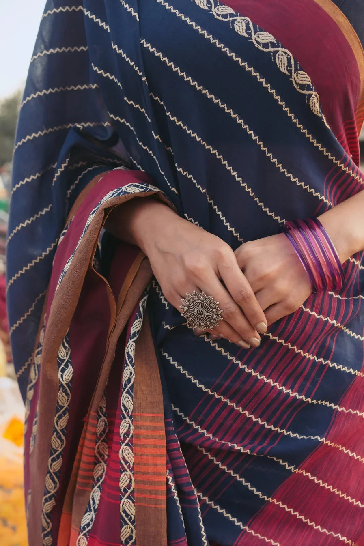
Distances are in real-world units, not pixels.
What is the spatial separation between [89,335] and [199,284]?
236 mm

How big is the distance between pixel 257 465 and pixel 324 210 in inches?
16.6

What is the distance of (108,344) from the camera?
77 cm

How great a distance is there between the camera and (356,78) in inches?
28.7

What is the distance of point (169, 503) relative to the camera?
727 millimetres

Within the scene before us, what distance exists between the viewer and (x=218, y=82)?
70cm

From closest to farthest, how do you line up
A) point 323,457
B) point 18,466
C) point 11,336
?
1. point 323,457
2. point 11,336
3. point 18,466

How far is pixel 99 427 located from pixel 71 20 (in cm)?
70

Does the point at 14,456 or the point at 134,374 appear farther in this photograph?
the point at 14,456

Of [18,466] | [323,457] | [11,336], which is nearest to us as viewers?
[323,457]

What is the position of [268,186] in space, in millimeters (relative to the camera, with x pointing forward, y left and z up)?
(733, -131, 130)

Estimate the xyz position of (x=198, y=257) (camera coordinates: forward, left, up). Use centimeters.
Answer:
(68, -2, 2)

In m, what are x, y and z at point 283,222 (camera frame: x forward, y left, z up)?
(0.75, -0.16, 0.08)

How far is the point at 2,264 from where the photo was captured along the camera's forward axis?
3.31 metres

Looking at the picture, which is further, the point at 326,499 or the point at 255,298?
the point at 326,499

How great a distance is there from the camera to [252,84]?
0.69m

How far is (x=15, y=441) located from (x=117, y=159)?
1.34 meters

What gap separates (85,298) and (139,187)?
0.21m

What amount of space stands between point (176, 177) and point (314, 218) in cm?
22

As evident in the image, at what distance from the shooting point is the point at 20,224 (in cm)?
92

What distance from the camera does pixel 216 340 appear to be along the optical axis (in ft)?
2.45

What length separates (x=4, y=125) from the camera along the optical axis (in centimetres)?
1501

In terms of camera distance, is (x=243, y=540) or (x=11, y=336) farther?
(x=11, y=336)
